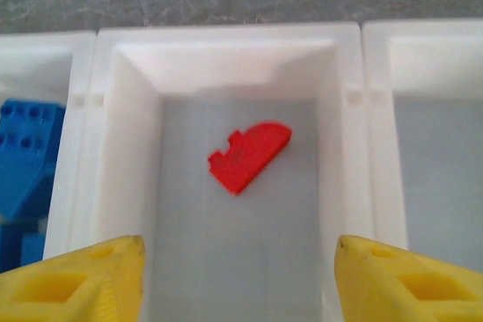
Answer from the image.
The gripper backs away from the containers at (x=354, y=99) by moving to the left.
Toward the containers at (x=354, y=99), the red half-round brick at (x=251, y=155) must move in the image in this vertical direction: up.
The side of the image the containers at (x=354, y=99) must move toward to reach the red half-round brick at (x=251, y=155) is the left.
